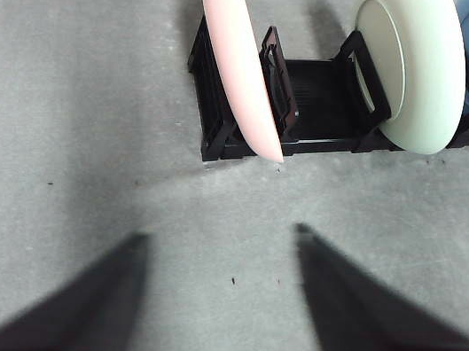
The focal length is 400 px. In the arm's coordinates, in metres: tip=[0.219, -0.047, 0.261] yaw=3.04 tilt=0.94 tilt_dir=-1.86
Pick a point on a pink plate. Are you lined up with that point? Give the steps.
Pink plate: pixel (235, 43)
Going straight down, the gripper lands at: (155, 333)
Offset right in the picture ~ 0.024 m
Offset up in the picture ~ 0.155 m
Picture right, in the arm's axes = (cos(yaw), sin(yaw)) = (cos(3.04), sin(3.04)) = (-0.995, 0.101)
Picture up, in the arm's axes = (-sin(yaw), cos(yaw)) = (-0.101, -0.995)
Move = offset right * picture right + offset up * picture up = 0.024 * (-0.995, 0.101) + 0.155 * (-0.101, -0.995) = (-0.040, -0.152) m
Target = tip + move = (0.219, -0.047) + (-0.040, -0.152) = (0.179, -0.199) m
Distance to move = sqrt((-0.040)**2 + (-0.152)**2) = 0.157 m
Lined up (within 0.02 m)? 0.157 >= 0.02, so no
